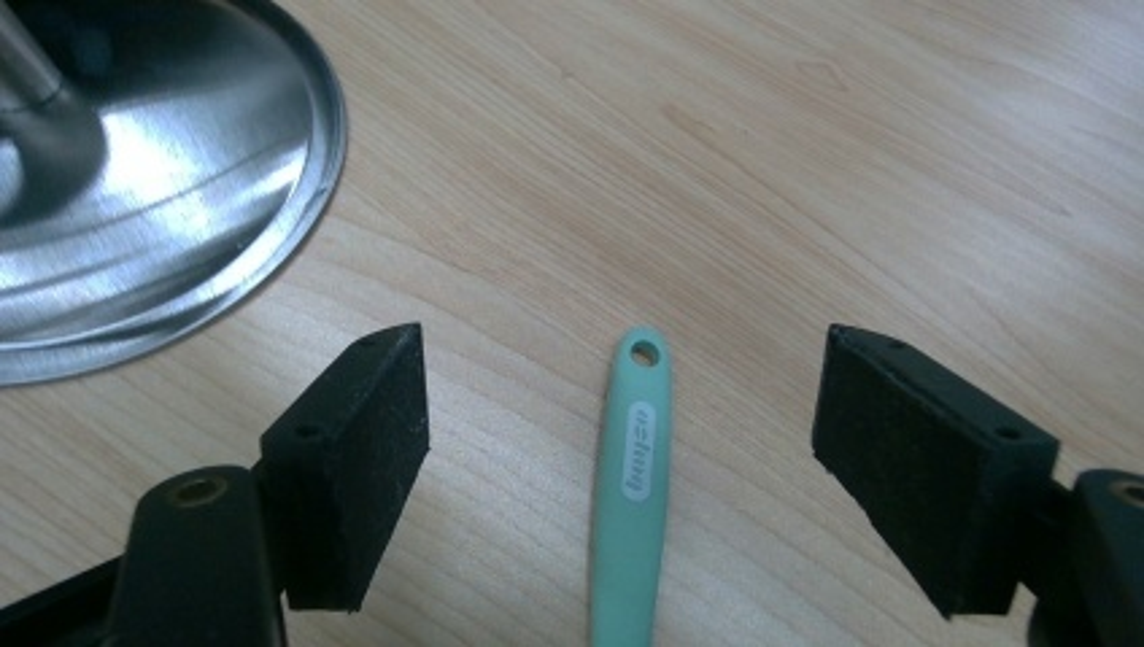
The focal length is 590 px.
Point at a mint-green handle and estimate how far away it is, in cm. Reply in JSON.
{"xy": [627, 497], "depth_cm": 14.2}
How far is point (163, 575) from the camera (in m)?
0.052
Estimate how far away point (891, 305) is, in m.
0.184
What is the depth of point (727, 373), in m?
0.166
